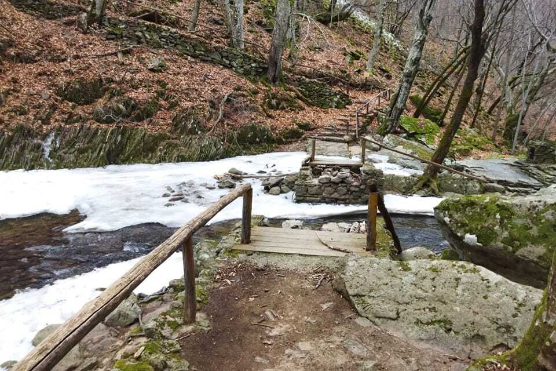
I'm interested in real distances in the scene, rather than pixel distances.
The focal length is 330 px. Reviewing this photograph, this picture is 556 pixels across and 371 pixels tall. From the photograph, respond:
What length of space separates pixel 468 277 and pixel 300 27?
76.3ft

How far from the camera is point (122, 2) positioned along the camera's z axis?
661 inches

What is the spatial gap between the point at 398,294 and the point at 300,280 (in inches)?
48.8

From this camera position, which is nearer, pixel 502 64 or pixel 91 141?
pixel 91 141

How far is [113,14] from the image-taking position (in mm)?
15758

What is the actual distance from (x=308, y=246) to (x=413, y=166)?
9.49m

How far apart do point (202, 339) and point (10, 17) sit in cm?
1636

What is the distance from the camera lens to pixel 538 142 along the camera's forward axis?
13.6 m

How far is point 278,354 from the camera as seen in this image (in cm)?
297

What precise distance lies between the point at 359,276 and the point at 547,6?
3490 cm

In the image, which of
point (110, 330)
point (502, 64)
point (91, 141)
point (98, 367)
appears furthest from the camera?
point (502, 64)

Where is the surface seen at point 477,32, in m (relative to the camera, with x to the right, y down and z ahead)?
(5.57, -4.26, 9.18)

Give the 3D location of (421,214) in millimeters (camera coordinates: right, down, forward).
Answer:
(4145, 842, 9469)

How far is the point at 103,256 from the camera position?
21.9 feet

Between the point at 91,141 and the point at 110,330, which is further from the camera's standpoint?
the point at 91,141

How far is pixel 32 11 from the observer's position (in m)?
14.1

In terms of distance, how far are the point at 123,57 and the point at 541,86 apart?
1003 inches

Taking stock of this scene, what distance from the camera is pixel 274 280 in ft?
13.8

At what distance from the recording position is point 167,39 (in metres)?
15.9

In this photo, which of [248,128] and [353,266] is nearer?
[353,266]

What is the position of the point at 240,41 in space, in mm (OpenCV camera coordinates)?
(-2097, -7955, 18172)

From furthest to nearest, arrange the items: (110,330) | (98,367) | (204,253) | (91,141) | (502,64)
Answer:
(502,64) > (91,141) > (204,253) > (110,330) > (98,367)

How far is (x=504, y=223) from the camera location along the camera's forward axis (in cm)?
436
